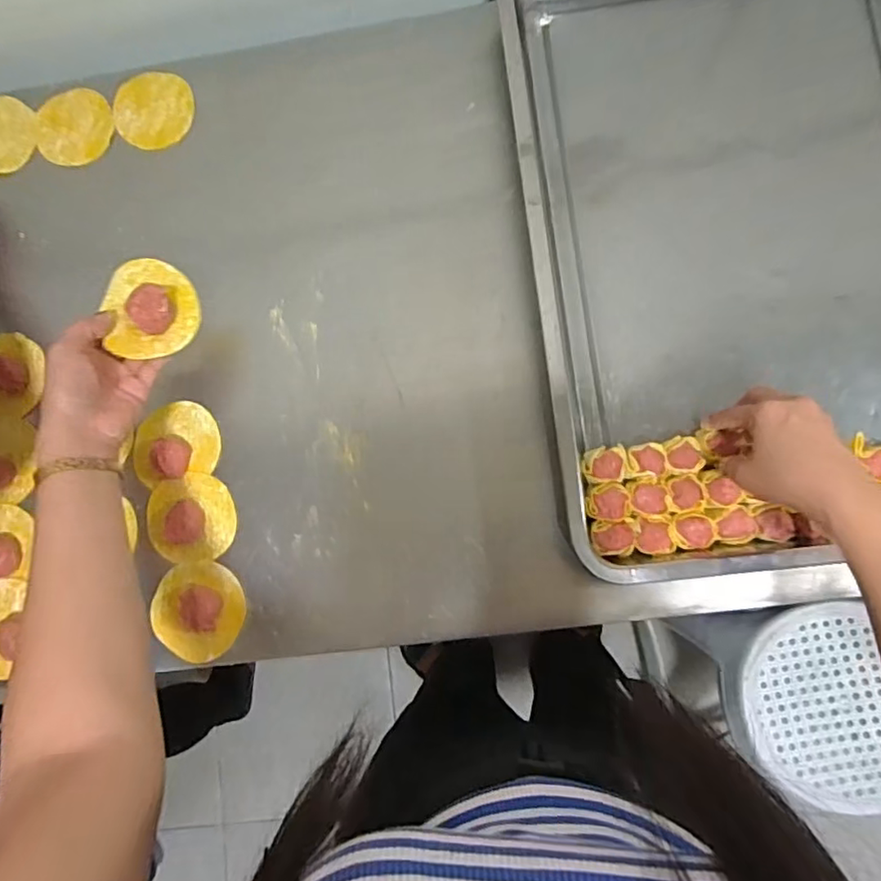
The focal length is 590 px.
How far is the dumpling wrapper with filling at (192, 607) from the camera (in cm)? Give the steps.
Edge pixels: (198, 561), (198, 665)
True size ≈ 9.2 cm
Size in pixels = 665 − 561 = 104 px
Distance = focal length × true size / size in pixels = 590 × 9.2 / 104 = 52.2 cm
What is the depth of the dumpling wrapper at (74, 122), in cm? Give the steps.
Edge pixels: (76, 88), (75, 167)
True size ≈ 8.1 cm
Size in pixels = √((76 − 75)² + (167 − 88)²) = 79 px
Distance = focal length × true size / size in pixels = 590 × 8.1 / 79 = 60.5 cm
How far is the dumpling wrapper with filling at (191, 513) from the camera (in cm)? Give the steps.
Edge pixels: (145, 518), (237, 518)
True size ≈ 8.3 cm
Size in pixels = 237 − 145 = 92 px
Distance = focal length × true size / size in pixels = 590 × 8.3 / 92 = 53.2 cm
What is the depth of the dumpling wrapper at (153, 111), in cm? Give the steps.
Edge pixels: (111, 110), (195, 110)
True size ≈ 8.5 cm
Size in pixels = 195 − 111 = 84 px
Distance = focal length × true size / size in pixels = 590 × 8.5 / 84 = 59.7 cm
